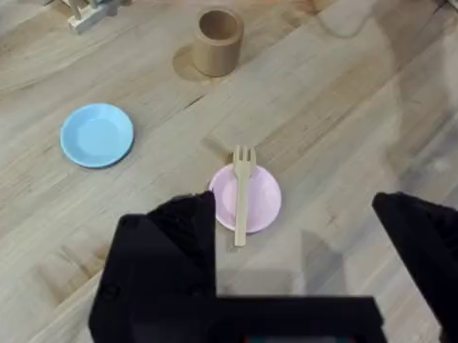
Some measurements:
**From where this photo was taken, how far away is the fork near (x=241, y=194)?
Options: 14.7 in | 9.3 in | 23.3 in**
14.7 in

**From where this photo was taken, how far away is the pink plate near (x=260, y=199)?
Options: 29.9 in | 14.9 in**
14.9 in

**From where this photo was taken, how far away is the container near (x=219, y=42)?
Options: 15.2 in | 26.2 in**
15.2 in

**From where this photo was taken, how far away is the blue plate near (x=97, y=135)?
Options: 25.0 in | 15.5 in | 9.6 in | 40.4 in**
15.5 in

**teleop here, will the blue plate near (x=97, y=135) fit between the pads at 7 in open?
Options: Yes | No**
Yes

